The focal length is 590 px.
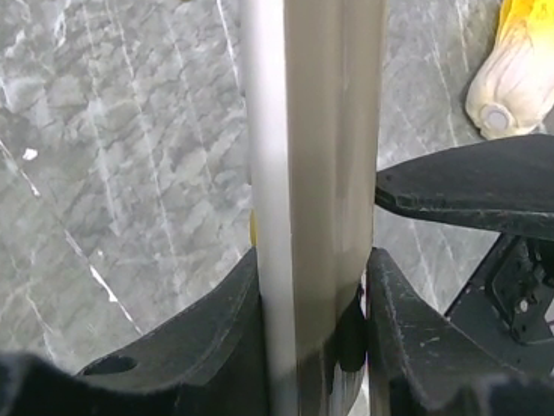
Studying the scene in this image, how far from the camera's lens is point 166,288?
34.2 cm

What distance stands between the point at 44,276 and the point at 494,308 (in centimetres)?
36.2

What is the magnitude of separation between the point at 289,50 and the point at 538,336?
51.9 cm

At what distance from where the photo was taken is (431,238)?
47.7cm

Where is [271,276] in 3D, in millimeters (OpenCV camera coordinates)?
(-1, 12, 103)

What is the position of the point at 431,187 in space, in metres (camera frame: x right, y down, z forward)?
(0.030, -0.004, 0.113)

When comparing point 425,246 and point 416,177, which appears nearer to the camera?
point 416,177

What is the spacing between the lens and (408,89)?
50.6 centimetres

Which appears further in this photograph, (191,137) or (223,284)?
(191,137)

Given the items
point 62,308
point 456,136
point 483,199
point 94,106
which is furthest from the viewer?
point 456,136

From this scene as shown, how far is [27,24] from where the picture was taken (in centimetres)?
33.3

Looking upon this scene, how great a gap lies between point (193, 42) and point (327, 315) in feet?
1.041

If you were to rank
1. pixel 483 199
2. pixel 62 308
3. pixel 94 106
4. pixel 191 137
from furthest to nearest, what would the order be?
pixel 191 137, pixel 94 106, pixel 62 308, pixel 483 199

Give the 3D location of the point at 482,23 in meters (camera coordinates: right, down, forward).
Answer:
(0.220, -0.198, 0.605)

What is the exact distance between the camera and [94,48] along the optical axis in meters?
0.351

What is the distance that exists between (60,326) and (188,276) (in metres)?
0.073

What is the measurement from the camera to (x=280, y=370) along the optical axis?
0.374 feet

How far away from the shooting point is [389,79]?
0.494 metres

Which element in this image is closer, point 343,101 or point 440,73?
point 343,101

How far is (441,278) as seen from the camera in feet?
1.553

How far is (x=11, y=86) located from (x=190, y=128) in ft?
0.329

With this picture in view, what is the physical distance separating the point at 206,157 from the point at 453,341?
0.303 metres

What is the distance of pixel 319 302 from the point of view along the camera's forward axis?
105mm
